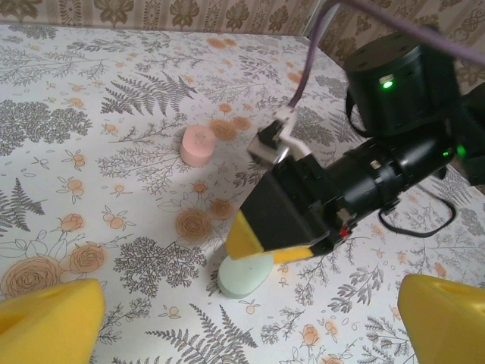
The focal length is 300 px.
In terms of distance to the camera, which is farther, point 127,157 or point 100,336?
point 127,157

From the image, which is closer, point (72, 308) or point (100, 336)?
point (72, 308)

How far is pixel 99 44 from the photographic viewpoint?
18.19 inches

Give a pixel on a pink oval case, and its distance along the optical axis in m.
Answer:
[199,144], 0.365 m

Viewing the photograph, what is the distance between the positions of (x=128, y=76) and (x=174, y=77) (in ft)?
0.234

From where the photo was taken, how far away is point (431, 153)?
0.238 meters

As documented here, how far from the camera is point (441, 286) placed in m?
0.078

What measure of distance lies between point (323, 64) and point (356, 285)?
0.586 meters

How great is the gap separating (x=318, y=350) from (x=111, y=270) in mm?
210

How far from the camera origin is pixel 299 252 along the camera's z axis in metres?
0.303

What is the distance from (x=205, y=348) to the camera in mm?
251

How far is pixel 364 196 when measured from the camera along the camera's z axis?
0.238 metres

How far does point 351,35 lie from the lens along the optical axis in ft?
2.622

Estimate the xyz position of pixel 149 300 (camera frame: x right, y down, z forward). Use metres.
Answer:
(-0.084, 0.104, 0.258)

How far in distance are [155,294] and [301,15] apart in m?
0.815

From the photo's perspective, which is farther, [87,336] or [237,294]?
[237,294]

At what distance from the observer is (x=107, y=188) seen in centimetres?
31.2

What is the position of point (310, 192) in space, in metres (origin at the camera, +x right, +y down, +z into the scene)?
(0.048, 0.008, 0.213)
